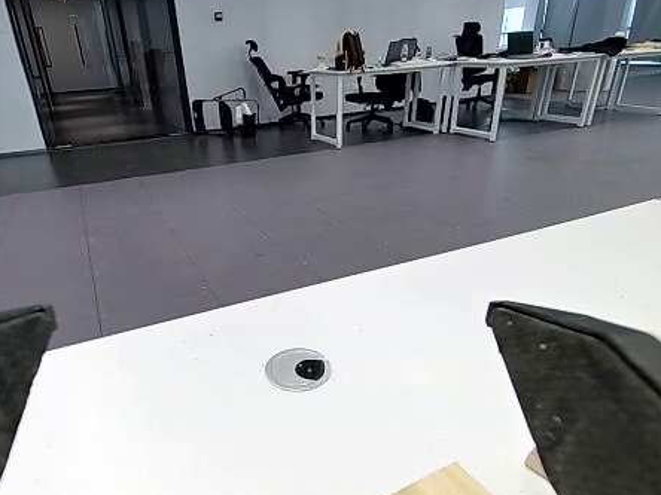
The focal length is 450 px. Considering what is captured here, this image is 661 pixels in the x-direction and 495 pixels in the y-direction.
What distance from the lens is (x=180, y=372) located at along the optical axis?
1.341 ft

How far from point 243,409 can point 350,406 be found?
0.298ft

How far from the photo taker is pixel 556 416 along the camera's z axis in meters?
0.076

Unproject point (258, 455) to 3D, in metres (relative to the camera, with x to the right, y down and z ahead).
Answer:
(-0.054, 0.155, 0.316)

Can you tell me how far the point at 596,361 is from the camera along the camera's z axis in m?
0.067

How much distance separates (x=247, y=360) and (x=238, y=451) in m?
0.118

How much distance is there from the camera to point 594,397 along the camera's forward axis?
0.067m

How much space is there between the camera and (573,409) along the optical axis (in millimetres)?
71

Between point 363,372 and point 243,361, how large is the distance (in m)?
0.118

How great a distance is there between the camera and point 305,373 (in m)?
0.411

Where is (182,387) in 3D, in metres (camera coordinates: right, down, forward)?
(-0.135, 0.127, 0.389)

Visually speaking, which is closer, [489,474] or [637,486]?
[637,486]

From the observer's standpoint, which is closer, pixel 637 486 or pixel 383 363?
pixel 637 486

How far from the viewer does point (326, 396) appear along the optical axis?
38.1cm

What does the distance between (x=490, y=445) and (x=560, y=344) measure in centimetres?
29.9

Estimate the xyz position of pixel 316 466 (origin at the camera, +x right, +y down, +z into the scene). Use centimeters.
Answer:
(-1.0, 15.8, 30.8)

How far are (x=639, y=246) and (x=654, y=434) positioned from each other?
0.765 m

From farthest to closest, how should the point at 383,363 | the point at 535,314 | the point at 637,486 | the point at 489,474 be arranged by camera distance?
the point at 383,363
the point at 489,474
the point at 535,314
the point at 637,486

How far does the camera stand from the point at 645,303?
0.532 meters

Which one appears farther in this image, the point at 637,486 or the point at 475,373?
the point at 475,373

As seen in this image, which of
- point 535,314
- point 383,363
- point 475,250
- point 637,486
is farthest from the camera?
point 475,250

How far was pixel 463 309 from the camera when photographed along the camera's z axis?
522 mm

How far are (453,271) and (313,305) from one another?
207 mm
